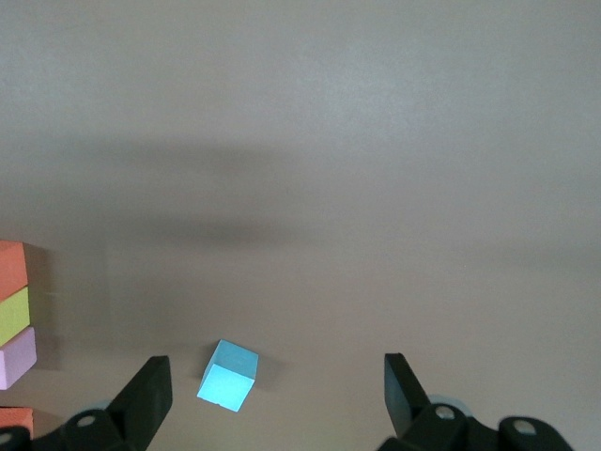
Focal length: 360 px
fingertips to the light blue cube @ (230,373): 0.356 m
